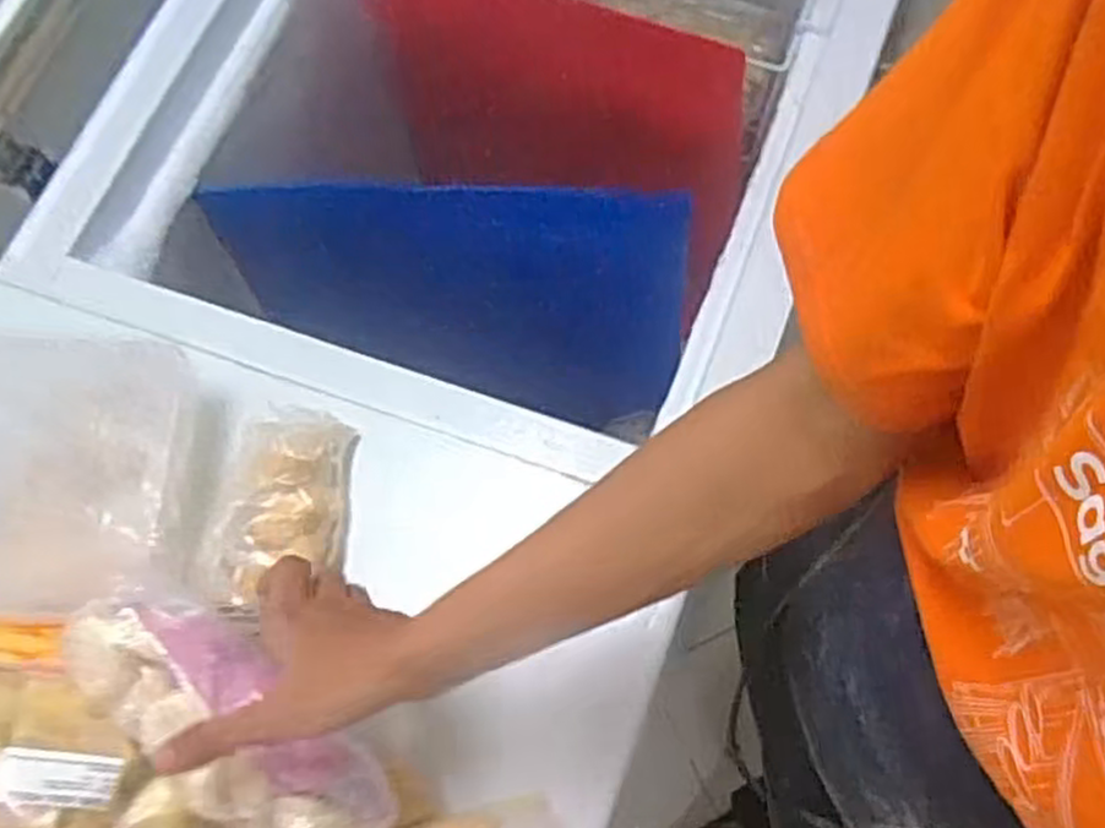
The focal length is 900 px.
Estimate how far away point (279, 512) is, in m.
0.644
